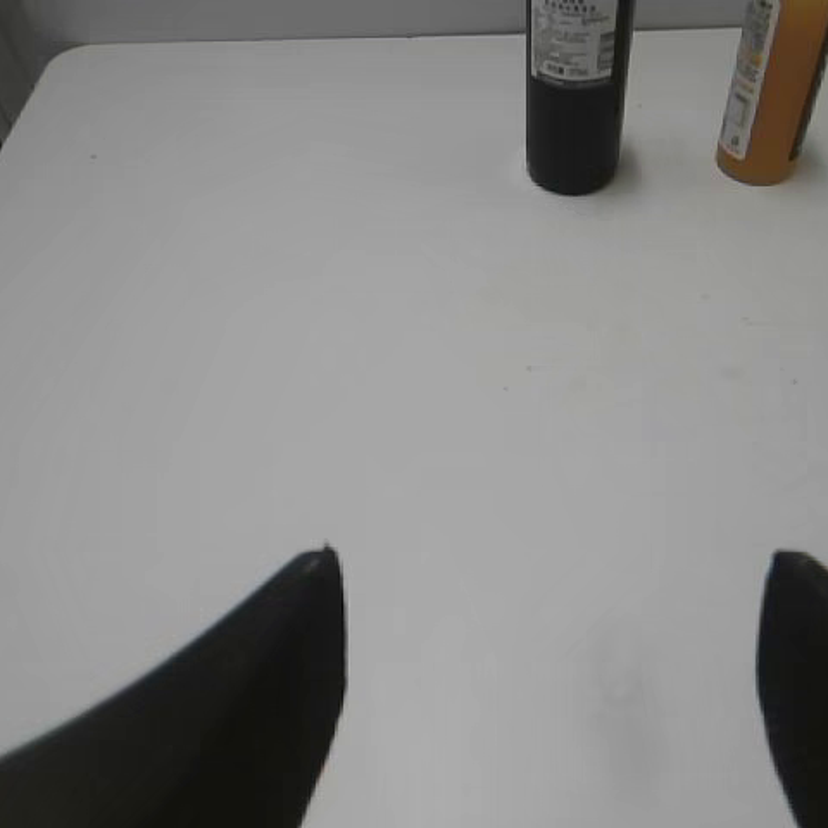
Across and up/down, how far is the bottle at (785,43) from where the TCP is pointing? Use centimeters. Leave out the unit. Count left and down as positive.
=> [-13.0, -8.6]
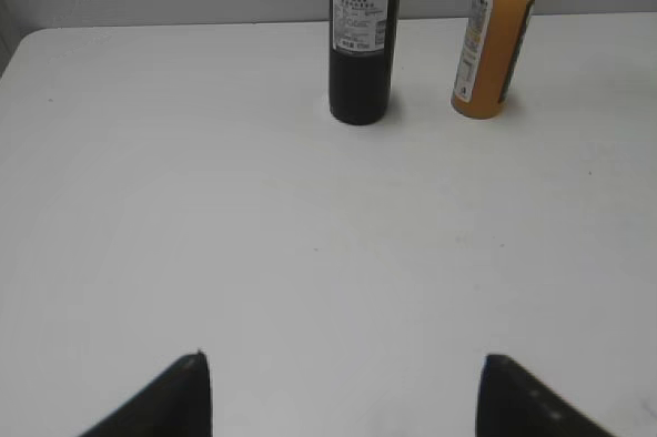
Across and up/down, how far is the bottle at (497,27) from where the TCP is pointing? Use centimeters. Leave out the unit. Use signs: + is left and down.
=> [-13.2, -8.7]
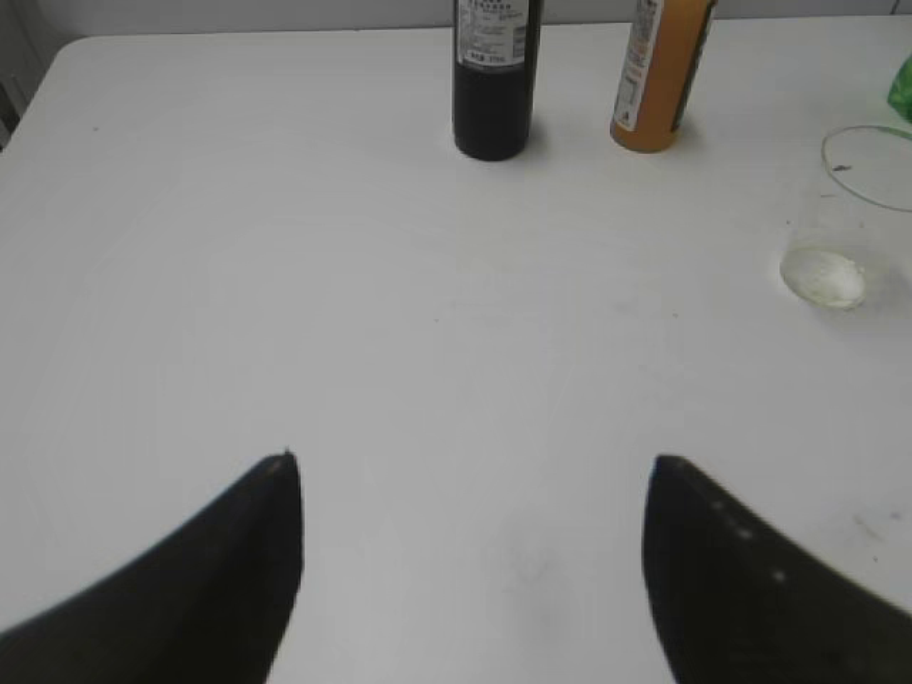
Across and up/down, how far is the bottle at (670,29) from where the TCP is pointing? Use centimeters. Leave out the unit. Use signs: + is left and down.
=> [-13.1, -9.0]
